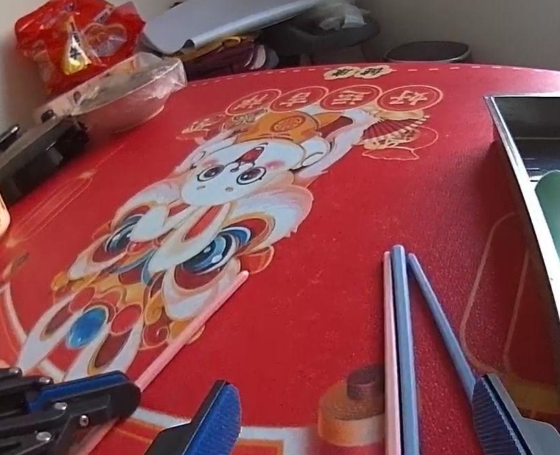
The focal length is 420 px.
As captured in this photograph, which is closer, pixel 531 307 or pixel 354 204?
pixel 531 307

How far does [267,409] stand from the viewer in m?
0.187

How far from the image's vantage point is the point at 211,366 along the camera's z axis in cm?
21.9

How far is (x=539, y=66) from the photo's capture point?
99.5 cm

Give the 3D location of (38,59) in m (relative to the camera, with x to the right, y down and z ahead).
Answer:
(-0.521, -0.365, 0.743)

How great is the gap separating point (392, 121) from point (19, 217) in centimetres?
50.8

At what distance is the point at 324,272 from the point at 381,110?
243 millimetres

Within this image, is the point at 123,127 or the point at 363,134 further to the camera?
the point at 123,127

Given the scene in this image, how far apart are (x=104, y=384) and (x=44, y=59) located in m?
0.804

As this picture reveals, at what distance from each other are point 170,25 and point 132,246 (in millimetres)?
880

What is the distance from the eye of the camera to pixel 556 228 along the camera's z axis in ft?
0.664

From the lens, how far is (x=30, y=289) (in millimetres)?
355

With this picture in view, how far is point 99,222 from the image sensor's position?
16.17 inches

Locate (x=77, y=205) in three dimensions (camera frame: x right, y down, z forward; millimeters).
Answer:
(-247, -33, 474)

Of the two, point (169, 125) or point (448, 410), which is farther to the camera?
point (169, 125)

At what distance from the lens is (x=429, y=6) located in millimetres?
1082

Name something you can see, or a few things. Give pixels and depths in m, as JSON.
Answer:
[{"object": "red printed cloth", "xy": [237, 185], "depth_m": 0.376}, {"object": "pink chopstick", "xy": [392, 377], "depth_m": 0.174}, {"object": "covered bowl", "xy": [121, 96], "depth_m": 0.579}, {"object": "red snack bag", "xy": [76, 41], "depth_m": 0.755}]

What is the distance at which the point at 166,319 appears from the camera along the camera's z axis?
26.1 centimetres
